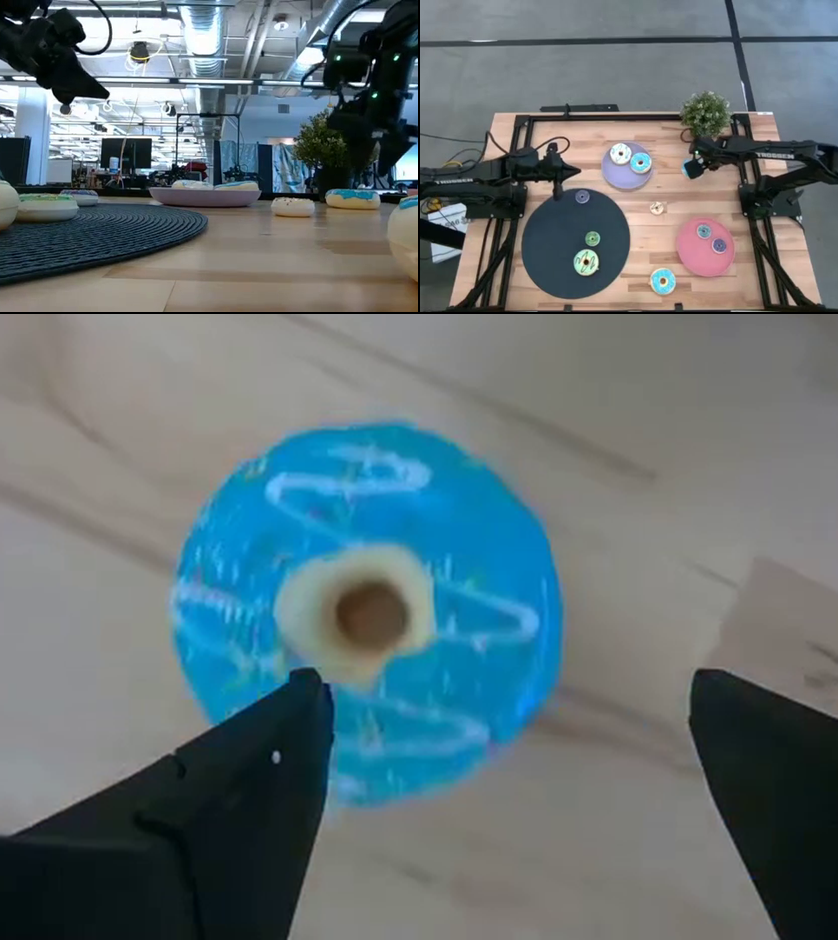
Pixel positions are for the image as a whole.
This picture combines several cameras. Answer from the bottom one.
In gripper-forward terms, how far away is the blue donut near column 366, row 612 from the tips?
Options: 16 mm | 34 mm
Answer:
34 mm
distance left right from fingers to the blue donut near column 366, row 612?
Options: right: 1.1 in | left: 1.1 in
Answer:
left: 1.1 in
